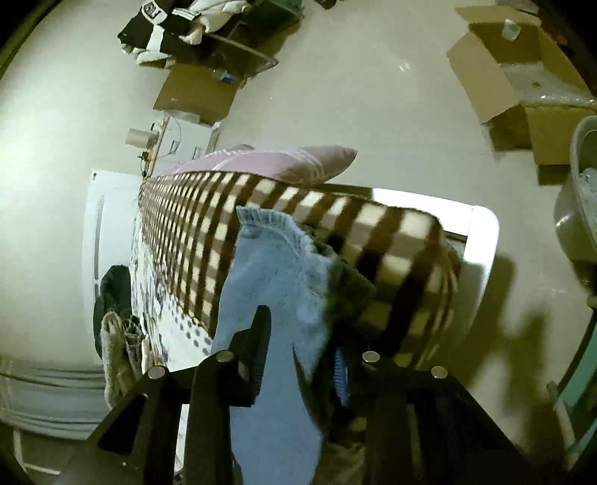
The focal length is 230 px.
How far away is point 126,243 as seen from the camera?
1.996 metres

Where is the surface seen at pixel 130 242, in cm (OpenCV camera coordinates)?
(-177.7, -11.7, 202.3)

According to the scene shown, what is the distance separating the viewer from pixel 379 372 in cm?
6.4

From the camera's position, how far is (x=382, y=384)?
0.059m

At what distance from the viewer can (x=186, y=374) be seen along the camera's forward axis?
68 mm

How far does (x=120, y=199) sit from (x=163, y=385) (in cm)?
256.9

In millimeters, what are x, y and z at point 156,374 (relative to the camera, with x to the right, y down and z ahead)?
(-49, 43, 63)

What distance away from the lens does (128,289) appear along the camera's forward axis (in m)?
1.775

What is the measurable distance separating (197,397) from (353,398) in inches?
1.83

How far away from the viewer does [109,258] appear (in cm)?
189.7

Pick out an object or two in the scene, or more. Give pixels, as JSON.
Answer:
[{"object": "pink pillow", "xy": [283, 164]}, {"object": "grey bin", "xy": [578, 194]}]

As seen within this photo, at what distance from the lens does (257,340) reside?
87mm

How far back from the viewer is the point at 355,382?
0.064 meters
